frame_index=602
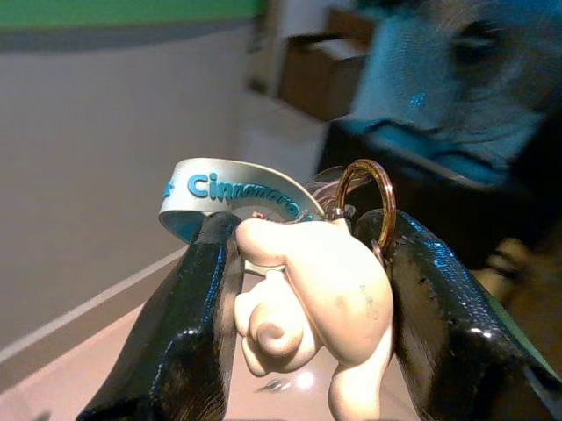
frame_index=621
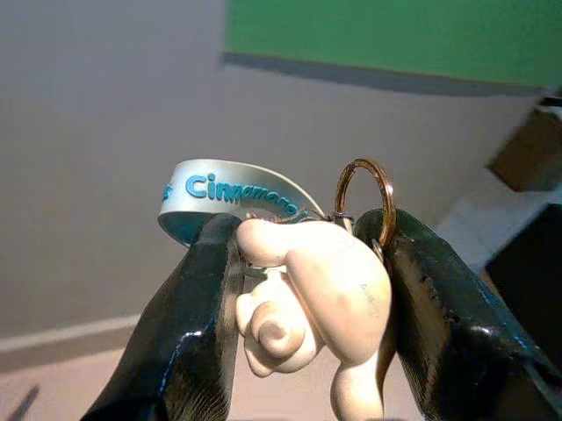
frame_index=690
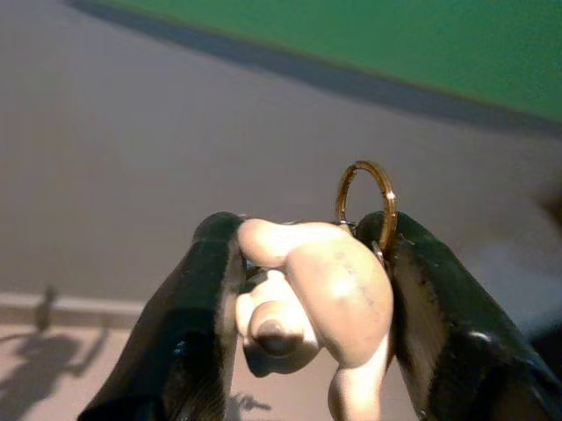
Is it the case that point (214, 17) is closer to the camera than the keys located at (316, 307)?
Nope

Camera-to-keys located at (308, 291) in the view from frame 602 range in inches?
2.8

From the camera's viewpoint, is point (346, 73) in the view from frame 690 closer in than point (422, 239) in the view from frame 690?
Nope

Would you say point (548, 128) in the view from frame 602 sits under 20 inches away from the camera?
Nope

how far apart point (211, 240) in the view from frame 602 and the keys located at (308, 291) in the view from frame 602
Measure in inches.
0.9

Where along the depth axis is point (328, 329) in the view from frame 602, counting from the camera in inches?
2.8

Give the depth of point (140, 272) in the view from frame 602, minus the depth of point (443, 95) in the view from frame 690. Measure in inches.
20.1

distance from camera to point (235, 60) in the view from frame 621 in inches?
14.9

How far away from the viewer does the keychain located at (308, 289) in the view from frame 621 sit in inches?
2.8

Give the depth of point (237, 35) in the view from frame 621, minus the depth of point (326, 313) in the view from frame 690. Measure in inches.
11.5

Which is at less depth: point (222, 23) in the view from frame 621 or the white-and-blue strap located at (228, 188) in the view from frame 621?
white-and-blue strap located at (228, 188) in the view from frame 621

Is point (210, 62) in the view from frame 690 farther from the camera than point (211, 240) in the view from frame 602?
Yep

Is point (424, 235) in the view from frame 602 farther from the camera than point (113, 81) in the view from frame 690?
Nope

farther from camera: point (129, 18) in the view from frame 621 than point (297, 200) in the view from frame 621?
Yep

